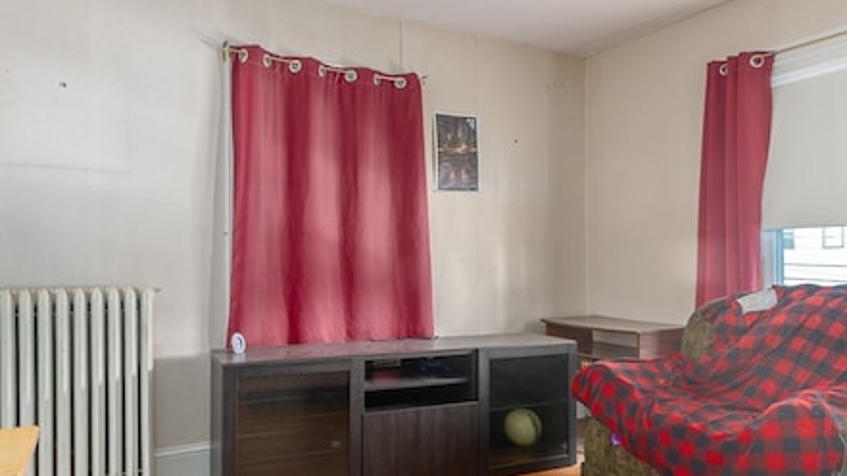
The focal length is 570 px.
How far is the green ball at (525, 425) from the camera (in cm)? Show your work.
Endpoints: (522, 408), (522, 447)
Physical span: about 21.5 cm
Span in pixels = 447 - 408 = 39 px
Depth = focal length * physical span / span in pixels = 570 * 21.5 / 39 = 314.2 cm
